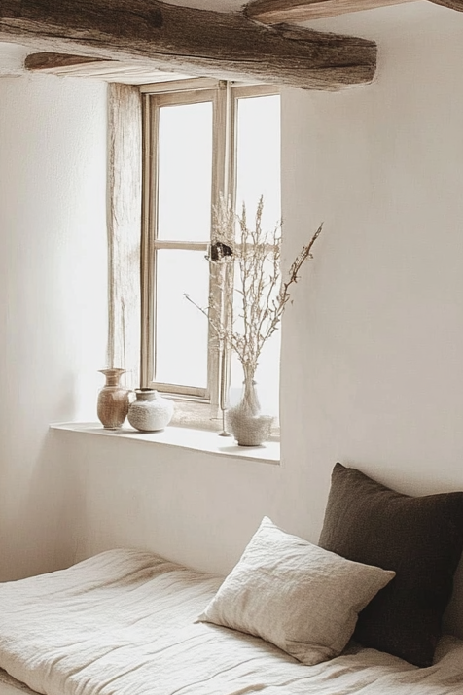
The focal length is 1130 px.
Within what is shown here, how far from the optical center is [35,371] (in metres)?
5.07

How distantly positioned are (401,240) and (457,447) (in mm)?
735

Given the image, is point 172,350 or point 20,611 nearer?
point 20,611

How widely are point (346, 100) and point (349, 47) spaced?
0.71 ft

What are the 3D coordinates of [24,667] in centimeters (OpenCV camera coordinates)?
(-69, 106, 374)

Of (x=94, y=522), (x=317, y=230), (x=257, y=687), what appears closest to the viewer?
(x=257, y=687)

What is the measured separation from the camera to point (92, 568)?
182 inches

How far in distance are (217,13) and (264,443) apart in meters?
1.75

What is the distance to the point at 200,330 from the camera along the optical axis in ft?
16.8

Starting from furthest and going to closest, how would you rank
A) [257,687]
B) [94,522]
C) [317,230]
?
1. [94,522]
2. [317,230]
3. [257,687]

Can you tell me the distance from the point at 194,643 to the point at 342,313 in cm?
128

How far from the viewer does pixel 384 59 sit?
12.9 feet

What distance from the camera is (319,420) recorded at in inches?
165

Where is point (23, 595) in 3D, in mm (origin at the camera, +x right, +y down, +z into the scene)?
(-803, 960, 4355)

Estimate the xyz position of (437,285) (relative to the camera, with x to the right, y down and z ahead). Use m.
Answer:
(0.68, -0.21, 3.78)

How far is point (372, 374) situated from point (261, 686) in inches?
47.2

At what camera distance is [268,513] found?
4.33 m

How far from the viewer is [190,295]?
5.16 m

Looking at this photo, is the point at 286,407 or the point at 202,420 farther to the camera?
the point at 202,420

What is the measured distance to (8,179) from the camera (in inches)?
193

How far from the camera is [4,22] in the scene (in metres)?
3.13

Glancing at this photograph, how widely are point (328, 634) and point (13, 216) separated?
237 centimetres

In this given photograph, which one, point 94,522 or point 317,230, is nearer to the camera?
point 317,230
